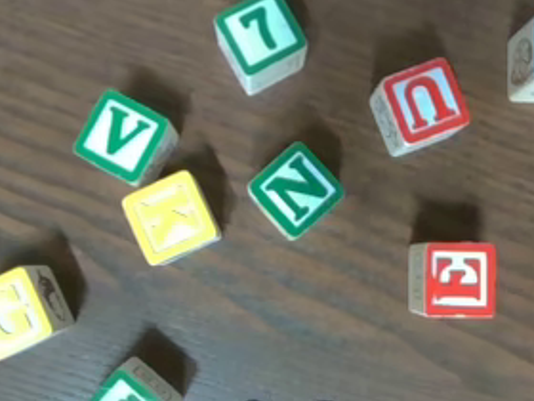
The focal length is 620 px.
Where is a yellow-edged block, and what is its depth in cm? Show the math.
Location: (166, 209)
Edges: (136, 234), (205, 202)
Apparent span = sqrt((205 - 136)^2 + (234 - 202)^2) = 76 px
Real span: about 3.1 cm
Depth = focal length * real span / apparent span = 620 * 3.1 / 76 = 25.3 cm
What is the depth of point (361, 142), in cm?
28.6
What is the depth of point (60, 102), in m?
0.283
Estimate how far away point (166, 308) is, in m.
0.278
